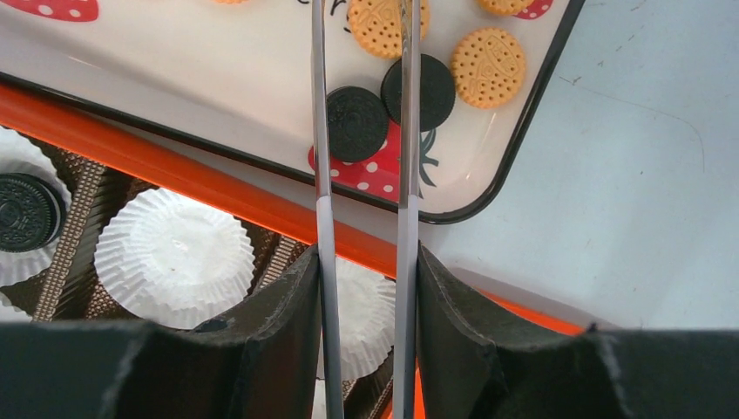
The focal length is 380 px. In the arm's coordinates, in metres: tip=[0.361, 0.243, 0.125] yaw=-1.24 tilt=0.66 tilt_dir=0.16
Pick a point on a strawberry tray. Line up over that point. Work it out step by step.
Strawberry tray: pixel (219, 54)
Spot straight below the gripper: (349, 199)
Offset right in the image ≈ -0.075 m
Offset up in the image ≈ 0.088 m
Image right, in the arm's axes = (cos(yaw), sin(yaw)) = (cos(-1.24), sin(-1.24)) = (0.325, -0.946)
Image up, in the arm's axes = (-sin(yaw), cos(yaw)) = (0.946, 0.325)
Move = offset right × image right + offset up × image up = -0.075 × (0.325, -0.946) + 0.088 × (0.946, 0.325) = (0.059, 0.100) m
Goal = tip + move = (0.361, 0.243) + (0.059, 0.100) = (0.420, 0.343) m
Distance to move = √(0.059² + 0.100²) = 0.116 m
Lined up before the move (within 0.02 m)? 0.116 ≥ 0.02, so no
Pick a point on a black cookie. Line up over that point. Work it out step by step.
Black cookie: pixel (355, 109)
Spot straight below the gripper: (349, 199)
Offset right in the image ≈ 0.005 m
Offset up in the image ≈ 0.057 m
Image right, in the arm's axes = (cos(yaw), sin(yaw)) = (cos(-1.24), sin(-1.24)) = (0.325, -0.946)
Image up, in the arm's axes = (-sin(yaw), cos(yaw)) = (0.946, 0.325)
Move = offset right × image right + offset up × image up = 0.005 × (0.325, -0.946) + 0.057 × (0.946, 0.325) = (0.056, 0.014) m
Goal = tip + move = (0.361, 0.243) + (0.056, 0.014) = (0.417, 0.257) m
Distance to move = √(0.056² + 0.014²) = 0.058 m
Lined up before the move (within 0.02 m)? 0.058 ≥ 0.02, so no
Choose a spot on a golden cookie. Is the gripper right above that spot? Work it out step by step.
Golden cookie: pixel (488, 60)
Spot straight below the gripper: (349, 199)
Offset right in the image ≈ 0.088 m
Offset up in the image ≈ 0.086 m
Image right, in the arm's axes = (cos(yaw), sin(yaw)) = (cos(-1.24), sin(-1.24)) = (0.325, -0.946)
Image up, in the arm's axes = (-sin(yaw), cos(yaw)) = (0.946, 0.325)
Move = offset right × image right + offset up × image up = 0.088 × (0.325, -0.946) + 0.086 × (0.946, 0.325) = (0.110, -0.055) m
Goal = tip + move = (0.361, 0.243) + (0.110, -0.055) = (0.471, 0.188) m
Distance to move = √(0.110² + (-0.055)²) = 0.123 m
Lined up (within 0.02 m)? 0.123 ≥ 0.02, so no
